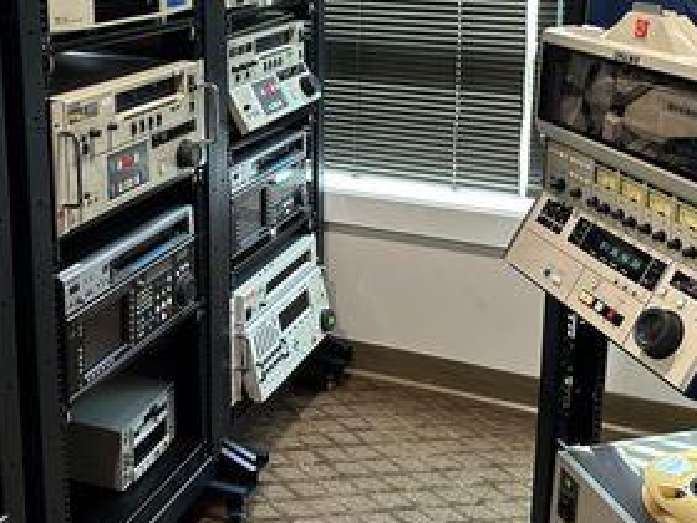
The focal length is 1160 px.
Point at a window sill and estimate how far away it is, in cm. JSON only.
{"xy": [421, 210], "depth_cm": 388.5}
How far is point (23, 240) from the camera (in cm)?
237.6
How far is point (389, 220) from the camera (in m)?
3.940
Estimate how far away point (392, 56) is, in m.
4.052
